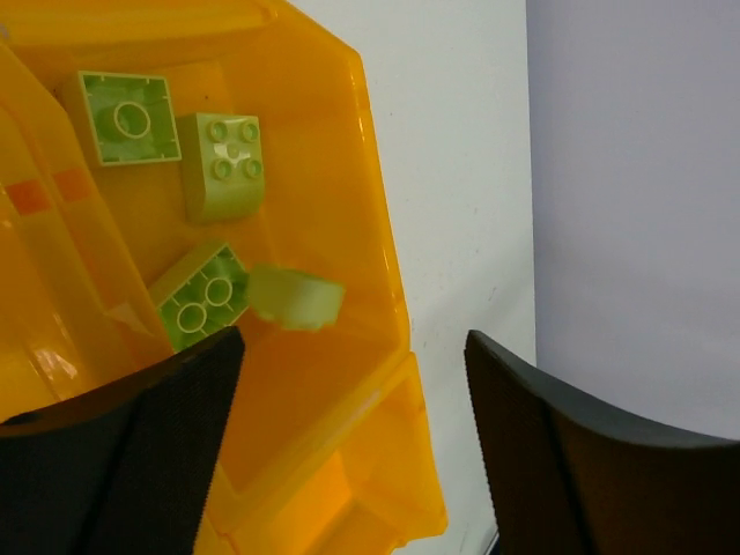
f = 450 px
From the end effector fingertips to the lime green brick at [294, 300] it is 2.0 inches.
Seen from the wrist camera, the lime green lego at [222, 147] is offset from the fingertips by 2.3 inches left.
The gripper's remaining advance to be level with the lime green lego at [222, 147] is 3.4 inches.
